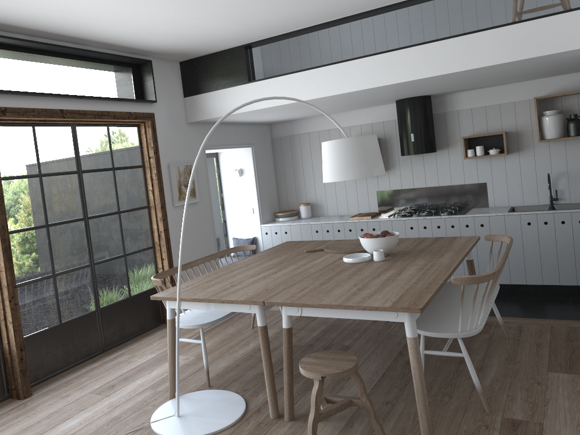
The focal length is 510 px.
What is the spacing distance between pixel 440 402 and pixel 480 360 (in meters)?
0.71

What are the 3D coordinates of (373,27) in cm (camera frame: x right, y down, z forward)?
(76, -175, 462)

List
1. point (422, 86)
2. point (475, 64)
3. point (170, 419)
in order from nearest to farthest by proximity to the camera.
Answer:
point (170, 419) < point (475, 64) < point (422, 86)

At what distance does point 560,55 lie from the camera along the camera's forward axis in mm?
4081

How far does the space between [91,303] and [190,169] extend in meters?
1.85

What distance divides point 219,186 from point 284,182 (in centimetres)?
95

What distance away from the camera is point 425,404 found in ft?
9.02

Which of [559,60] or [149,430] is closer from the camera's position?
[149,430]

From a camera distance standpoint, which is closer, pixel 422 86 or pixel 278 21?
pixel 278 21

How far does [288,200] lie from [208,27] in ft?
11.2

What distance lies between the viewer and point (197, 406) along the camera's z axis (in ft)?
11.3

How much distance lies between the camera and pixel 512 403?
3.11m

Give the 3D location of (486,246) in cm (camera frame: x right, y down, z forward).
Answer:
(214, 31, 568)

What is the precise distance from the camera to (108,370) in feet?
14.0

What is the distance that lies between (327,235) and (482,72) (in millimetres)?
2793

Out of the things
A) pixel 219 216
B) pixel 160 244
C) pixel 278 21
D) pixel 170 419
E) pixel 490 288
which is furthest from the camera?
pixel 219 216

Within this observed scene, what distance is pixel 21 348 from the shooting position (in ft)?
12.6

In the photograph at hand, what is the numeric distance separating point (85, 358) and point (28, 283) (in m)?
0.93

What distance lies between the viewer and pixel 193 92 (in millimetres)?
5585

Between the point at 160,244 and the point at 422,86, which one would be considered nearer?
the point at 422,86

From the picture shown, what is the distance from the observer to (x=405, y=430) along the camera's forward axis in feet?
9.62

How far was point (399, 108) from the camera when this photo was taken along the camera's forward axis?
6081mm

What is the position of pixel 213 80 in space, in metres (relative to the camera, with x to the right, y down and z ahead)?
(-0.84, -1.50, 5.43)
